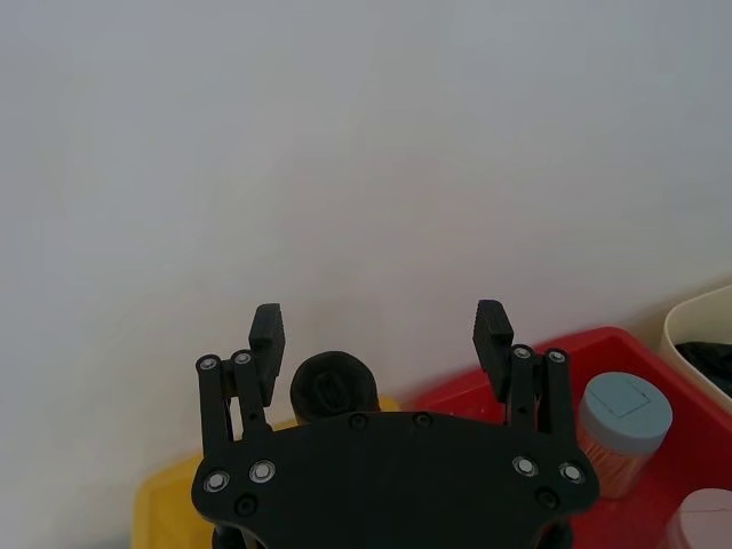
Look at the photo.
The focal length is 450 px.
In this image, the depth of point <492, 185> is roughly 25.4 cm.
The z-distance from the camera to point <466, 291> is 29.6 cm.
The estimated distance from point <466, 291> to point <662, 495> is 20.4 cm.
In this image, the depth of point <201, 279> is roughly 23.9 cm.
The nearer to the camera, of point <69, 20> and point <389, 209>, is point <69, 20>.
